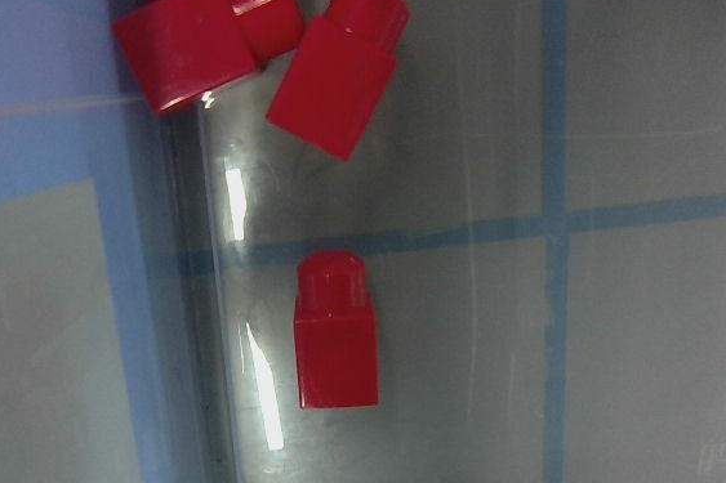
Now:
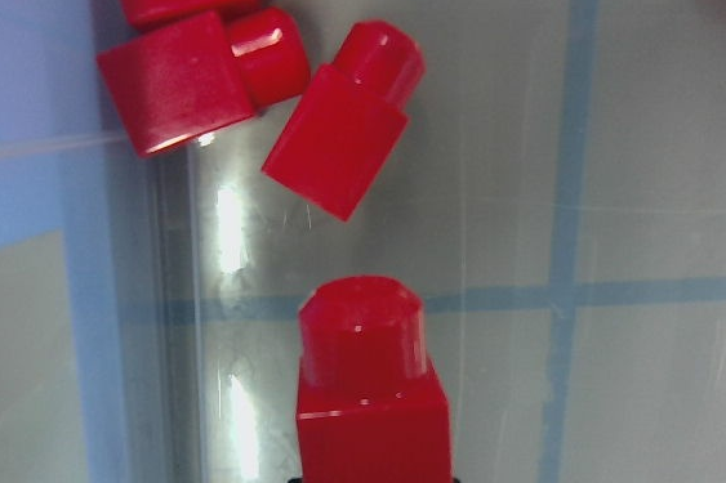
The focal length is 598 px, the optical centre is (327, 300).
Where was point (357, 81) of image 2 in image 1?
[348, 30]
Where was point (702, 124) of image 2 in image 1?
[678, 49]
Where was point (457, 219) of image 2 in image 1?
[451, 157]
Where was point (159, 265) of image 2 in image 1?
[179, 219]
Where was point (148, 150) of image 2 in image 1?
[163, 106]
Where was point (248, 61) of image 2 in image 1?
[247, 19]
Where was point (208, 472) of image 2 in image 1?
[237, 410]
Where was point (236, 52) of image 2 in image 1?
[237, 11]
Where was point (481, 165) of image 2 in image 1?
[470, 104]
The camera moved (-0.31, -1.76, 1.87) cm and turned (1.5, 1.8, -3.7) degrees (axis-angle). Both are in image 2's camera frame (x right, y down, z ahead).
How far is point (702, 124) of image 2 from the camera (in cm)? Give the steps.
Same point in image 1: (678, 49)
Lens distortion: small
Corrected for the turn = (678, 49) rotated by (-1.5, -1.8, 3.7) degrees = (664, 93)
Parallax in x = 664 − 702 = -38 px
Pixels from centre = 664 − 327 = 337 px
Depth = (focal length × move right − pixels from centre × move ahead) ÷ parallax = (598 × (-0.31) − 337 × 1.87) ÷ (-38) = (-185.38 − 630.19) ÷ (-38) = -815.57 ÷ (-38) = 21.5 cm
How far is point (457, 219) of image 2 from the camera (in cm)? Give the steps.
Same point in image 1: (451, 157)
Lens distortion: small
Corrected for the turn = (451, 157) rotated by (-1.5, -1.8, 3.7) degrees = (439, 182)
Parallax in y = 182 − 219 = -37 px
Pixels from centre = 182 − 300 = -118 px
Depth = (focal length × move down − pixels from centre × move ahead) ÷ parallax = (598 × (-1.76) − (-118) × 1.87) ÷ (-37) = (-1052.48 − (-220.66)) ÷ (-37) = -831.82 ÷ (-37) = 22.5 cm
